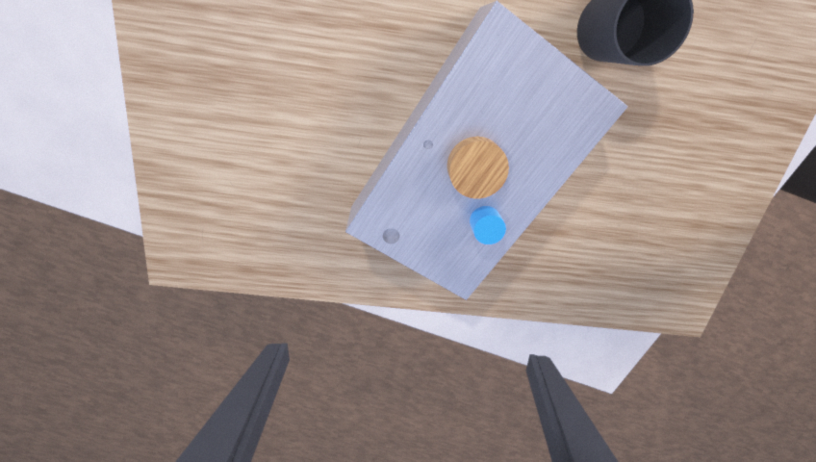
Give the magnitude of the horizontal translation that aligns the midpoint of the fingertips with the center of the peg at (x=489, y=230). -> 68 millimetres.
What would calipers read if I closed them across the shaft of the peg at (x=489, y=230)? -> 23 millimetres.
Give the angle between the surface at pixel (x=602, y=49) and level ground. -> 90 deg.
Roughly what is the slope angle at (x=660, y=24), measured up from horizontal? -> 90 deg.
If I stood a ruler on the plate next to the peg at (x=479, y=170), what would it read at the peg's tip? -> 15 millimetres.
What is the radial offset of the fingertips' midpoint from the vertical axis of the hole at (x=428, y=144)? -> 40 millimetres.
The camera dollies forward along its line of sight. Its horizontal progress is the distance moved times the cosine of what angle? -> 66 deg.
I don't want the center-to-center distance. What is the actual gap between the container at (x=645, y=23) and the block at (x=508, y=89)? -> 19 millimetres.
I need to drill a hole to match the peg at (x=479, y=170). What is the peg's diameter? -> 41 millimetres.
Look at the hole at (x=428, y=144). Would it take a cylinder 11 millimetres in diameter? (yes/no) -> No.
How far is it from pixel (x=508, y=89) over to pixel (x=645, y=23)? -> 126 millimetres.
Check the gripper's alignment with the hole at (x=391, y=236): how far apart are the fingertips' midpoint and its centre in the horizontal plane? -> 36 millimetres.
